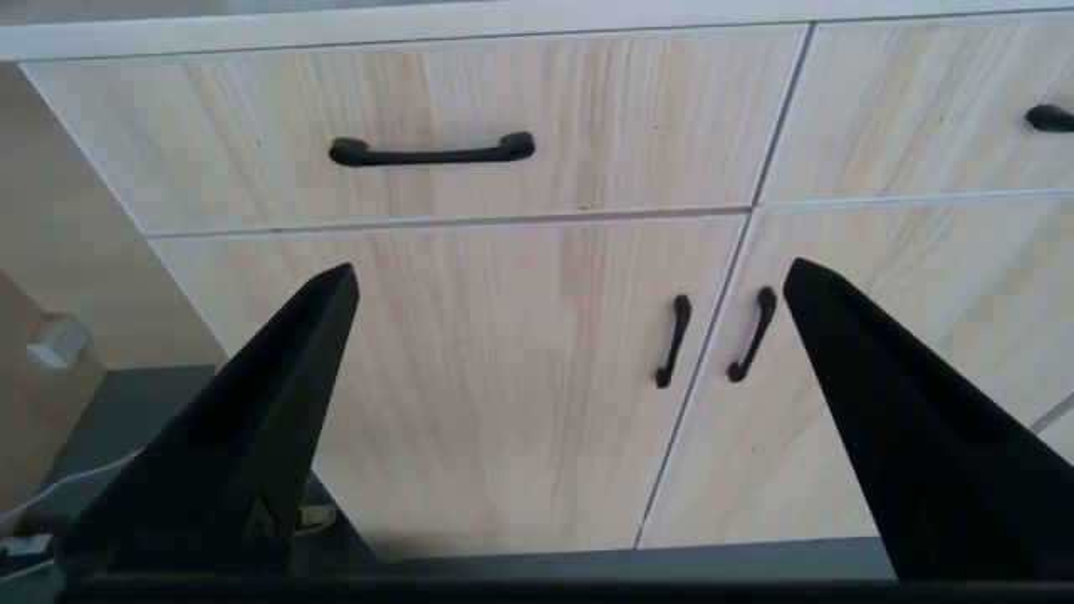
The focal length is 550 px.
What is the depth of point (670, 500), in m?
0.863
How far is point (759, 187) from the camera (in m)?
0.435
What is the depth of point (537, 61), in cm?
33.2
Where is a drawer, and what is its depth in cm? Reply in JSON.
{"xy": [554, 124], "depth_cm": 36.8}
